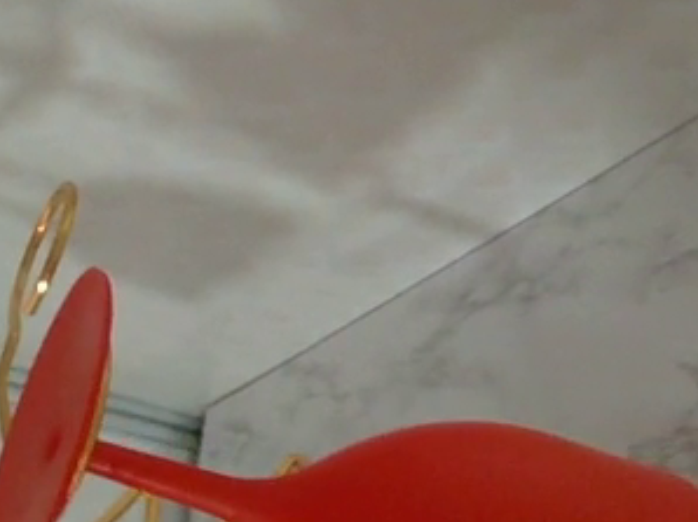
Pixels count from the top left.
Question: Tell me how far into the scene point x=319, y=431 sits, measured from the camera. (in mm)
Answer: 731 mm

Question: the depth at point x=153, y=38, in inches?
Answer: 17.6 in

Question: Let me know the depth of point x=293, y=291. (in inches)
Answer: 27.4 in

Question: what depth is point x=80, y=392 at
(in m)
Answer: 0.180 m

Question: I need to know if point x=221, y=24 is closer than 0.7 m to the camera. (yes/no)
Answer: yes

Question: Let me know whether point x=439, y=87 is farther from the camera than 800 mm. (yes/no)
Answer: no

